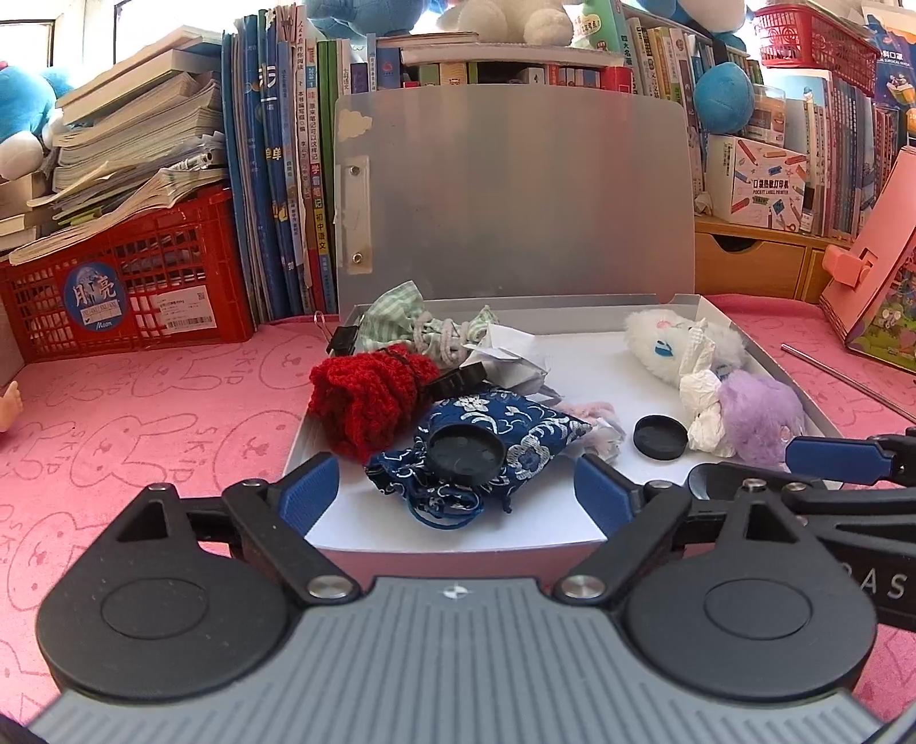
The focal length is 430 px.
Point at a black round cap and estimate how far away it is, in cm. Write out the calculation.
Position in the image: (465, 452)
Endpoints: (426, 442), (501, 465)
Size in the image = √((501 - 426)² + (465 - 442)²) = 78 px
True size ≈ 3.4 cm
Depth = focal length · true size / size in the image = 430 · 3.4 / 78 = 18.7 cm
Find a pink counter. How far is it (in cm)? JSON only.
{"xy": [143, 412], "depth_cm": 25.9}
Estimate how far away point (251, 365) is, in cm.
31.6
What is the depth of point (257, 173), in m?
0.309
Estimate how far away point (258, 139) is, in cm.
29.6
